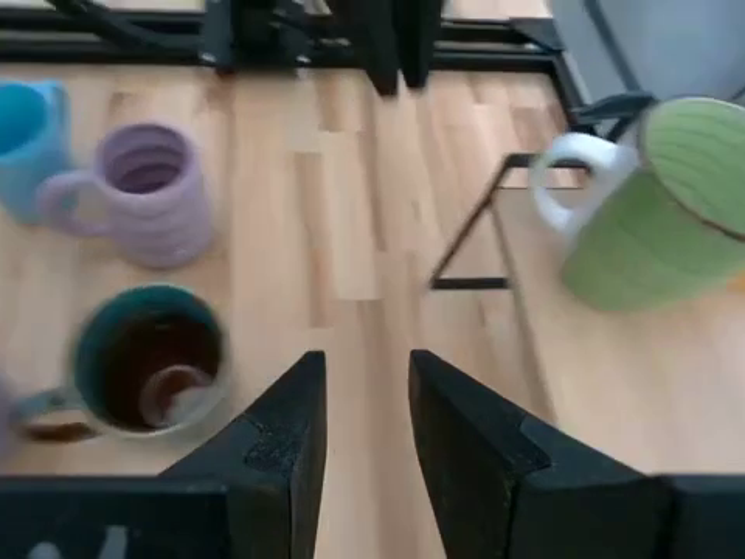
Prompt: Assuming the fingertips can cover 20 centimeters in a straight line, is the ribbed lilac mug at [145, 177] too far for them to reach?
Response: yes

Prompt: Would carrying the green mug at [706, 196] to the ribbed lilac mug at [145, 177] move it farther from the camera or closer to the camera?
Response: farther

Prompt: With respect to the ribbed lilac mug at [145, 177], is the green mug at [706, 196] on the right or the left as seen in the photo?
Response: right

